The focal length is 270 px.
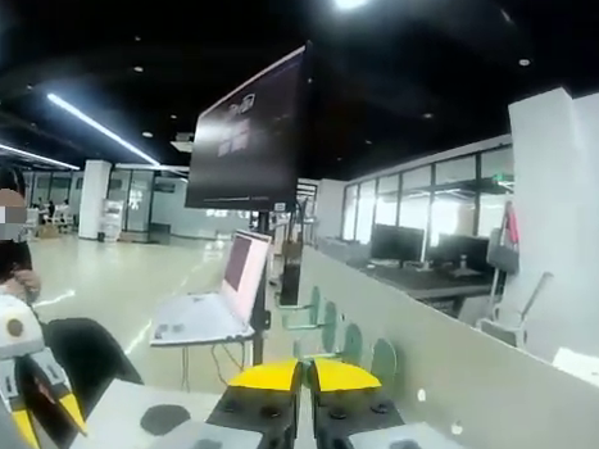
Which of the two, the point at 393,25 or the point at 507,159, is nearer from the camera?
the point at 393,25

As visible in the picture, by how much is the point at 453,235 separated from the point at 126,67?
15.518 feet

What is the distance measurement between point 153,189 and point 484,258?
6.228 m

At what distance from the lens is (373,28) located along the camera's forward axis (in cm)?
170.7

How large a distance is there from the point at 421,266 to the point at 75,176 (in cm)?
796.2

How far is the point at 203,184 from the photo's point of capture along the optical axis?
802mm

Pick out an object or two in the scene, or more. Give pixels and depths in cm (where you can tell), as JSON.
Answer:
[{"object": "hanging screen", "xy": [253, 141], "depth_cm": 58.3}, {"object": "small black disc", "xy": [167, 417], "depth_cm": 37.1}, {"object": "person", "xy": [3, 225]}, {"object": "held hook", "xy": [384, 362], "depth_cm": 10.2}, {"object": "laptop", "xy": [214, 308], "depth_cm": 77.4}, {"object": "mounted hooks", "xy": [332, 325], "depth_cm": 21.1}]

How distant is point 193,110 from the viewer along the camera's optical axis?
3.440 meters

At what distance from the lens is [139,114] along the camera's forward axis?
3400 mm

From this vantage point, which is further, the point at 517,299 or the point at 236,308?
the point at 517,299

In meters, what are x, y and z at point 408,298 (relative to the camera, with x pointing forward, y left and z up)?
(0.117, -0.051, -0.034)

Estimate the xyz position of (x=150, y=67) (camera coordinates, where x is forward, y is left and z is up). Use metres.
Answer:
(2.209, 1.575, 1.682)

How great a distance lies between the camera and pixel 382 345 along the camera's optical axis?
0.117 m

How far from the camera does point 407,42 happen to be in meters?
1.785

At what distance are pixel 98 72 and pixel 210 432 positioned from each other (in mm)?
3505

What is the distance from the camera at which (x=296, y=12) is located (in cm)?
160.5

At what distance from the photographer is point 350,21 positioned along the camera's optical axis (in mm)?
1662

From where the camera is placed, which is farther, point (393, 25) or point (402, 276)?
point (402, 276)
